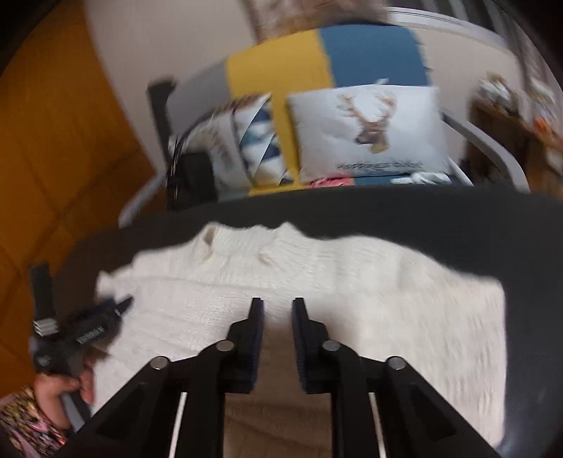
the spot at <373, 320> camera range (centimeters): 13.6
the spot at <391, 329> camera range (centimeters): 12.6
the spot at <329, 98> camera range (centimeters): 53.3
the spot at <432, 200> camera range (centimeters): 19.9
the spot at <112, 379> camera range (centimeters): 15.1
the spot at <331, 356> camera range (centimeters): 7.2
